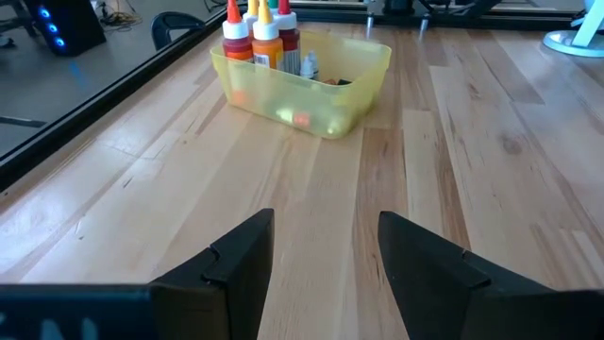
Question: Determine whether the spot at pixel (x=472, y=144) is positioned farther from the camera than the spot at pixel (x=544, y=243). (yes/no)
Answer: yes

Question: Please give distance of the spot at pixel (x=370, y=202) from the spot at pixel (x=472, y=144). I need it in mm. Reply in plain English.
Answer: The distance of the spot at pixel (x=370, y=202) from the spot at pixel (x=472, y=144) is about 146 mm.

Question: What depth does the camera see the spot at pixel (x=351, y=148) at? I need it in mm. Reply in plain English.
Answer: Judging by eye, the spot at pixel (x=351, y=148) is 323 mm from the camera.

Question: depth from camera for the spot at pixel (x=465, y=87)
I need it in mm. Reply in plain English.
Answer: From the lens, the spot at pixel (x=465, y=87) is about 423 mm away.

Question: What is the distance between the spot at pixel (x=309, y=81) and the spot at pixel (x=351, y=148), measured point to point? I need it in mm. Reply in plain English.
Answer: The Euclidean distance from the spot at pixel (x=309, y=81) to the spot at pixel (x=351, y=148) measures 82 mm.

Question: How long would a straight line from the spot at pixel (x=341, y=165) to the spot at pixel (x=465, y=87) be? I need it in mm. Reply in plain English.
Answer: Between the spot at pixel (x=341, y=165) and the spot at pixel (x=465, y=87), the distance is 250 mm.

